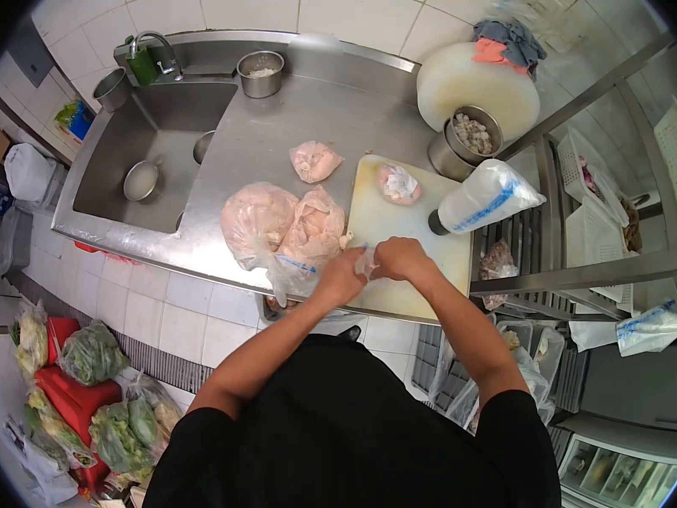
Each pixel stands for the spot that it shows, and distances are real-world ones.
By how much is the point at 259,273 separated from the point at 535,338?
1.739 meters

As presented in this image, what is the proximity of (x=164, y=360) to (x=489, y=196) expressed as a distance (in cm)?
178.4

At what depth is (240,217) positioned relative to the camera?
528 mm

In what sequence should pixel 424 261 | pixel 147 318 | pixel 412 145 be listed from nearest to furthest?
pixel 424 261 < pixel 412 145 < pixel 147 318

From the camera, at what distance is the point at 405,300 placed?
23.86 inches

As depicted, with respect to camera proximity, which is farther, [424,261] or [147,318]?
[147,318]

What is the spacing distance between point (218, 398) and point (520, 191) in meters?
0.567

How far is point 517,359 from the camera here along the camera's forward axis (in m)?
1.156

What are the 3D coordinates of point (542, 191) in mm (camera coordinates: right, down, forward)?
(551, -177, 531)

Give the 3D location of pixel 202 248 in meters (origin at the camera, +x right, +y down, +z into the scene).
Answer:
(-0.337, -0.016, 0.584)

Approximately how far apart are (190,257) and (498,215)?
2.278 feet

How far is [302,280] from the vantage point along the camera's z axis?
56.8 centimetres

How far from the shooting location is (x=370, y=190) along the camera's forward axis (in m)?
0.644

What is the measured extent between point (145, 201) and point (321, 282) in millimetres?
886

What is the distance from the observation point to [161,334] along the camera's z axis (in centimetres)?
127.0

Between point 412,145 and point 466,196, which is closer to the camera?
point 466,196

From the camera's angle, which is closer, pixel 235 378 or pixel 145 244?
pixel 235 378

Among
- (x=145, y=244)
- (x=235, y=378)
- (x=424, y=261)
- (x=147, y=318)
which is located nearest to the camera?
(x=235, y=378)

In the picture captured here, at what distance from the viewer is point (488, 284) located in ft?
2.616

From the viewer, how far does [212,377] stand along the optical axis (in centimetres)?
32.4

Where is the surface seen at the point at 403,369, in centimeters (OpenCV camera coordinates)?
(40.7, 72.5, 150.0)

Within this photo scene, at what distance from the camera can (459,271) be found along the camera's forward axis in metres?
0.625

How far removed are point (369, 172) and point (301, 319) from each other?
0.423 metres
